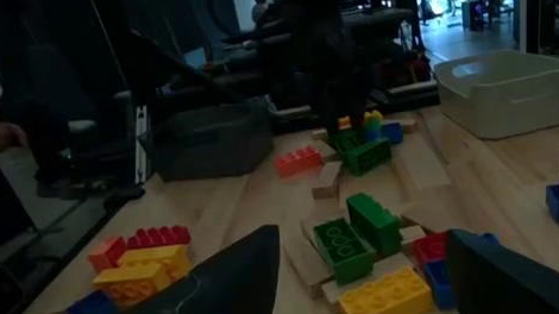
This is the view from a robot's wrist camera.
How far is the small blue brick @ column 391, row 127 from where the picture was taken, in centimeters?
Approximately 59.9 centimeters.
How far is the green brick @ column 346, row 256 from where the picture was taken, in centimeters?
Approximately 30.9 centimeters.
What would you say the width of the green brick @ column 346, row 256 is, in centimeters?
Somewhere near 3.4 centimeters.
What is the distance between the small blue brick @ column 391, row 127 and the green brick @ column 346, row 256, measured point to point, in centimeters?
approx 33.2 centimeters
